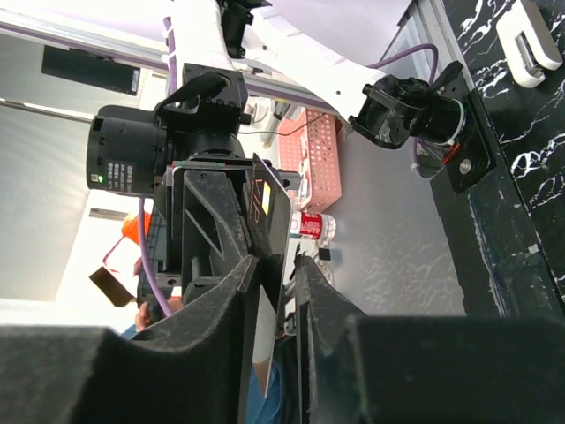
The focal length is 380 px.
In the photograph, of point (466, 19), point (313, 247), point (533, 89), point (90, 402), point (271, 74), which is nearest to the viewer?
point (90, 402)

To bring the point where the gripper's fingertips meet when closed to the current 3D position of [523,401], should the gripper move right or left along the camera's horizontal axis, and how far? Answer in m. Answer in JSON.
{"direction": "right", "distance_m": 0.021}

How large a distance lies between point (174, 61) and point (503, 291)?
43.1 cm

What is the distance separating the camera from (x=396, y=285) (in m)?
0.615

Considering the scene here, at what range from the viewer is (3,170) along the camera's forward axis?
8.512 ft

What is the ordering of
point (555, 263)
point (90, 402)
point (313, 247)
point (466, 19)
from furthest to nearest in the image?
1. point (313, 247)
2. point (466, 19)
3. point (555, 263)
4. point (90, 402)

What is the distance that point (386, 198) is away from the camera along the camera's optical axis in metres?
0.692

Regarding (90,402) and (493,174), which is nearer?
(90,402)

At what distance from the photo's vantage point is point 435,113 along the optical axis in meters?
0.491

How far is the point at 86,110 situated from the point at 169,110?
10.146 ft

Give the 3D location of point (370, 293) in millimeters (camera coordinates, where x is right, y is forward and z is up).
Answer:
(161, 695, -150)

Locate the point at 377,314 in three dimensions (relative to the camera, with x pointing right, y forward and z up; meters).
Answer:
(0.167, 0.664, -0.179)

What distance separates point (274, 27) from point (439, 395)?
0.537 m

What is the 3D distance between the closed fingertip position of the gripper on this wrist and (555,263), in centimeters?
34.2

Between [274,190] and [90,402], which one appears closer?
[90,402]

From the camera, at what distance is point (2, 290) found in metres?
2.296

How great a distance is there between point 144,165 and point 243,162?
0.095 metres

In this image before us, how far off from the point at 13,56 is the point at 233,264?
3.700 meters

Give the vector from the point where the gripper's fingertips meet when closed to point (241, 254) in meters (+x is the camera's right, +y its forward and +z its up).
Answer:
(-0.014, 0.008, 0.002)

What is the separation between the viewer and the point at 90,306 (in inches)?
94.82

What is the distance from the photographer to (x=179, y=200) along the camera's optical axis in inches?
8.50

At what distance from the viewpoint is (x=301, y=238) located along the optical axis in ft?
2.946

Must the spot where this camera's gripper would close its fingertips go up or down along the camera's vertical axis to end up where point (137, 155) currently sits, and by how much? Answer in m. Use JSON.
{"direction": "up", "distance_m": 0.060}

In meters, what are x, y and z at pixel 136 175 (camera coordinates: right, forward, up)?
(-0.106, 0.282, 0.027)

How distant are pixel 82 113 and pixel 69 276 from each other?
128.7 cm

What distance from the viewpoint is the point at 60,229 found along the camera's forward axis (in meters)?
2.557
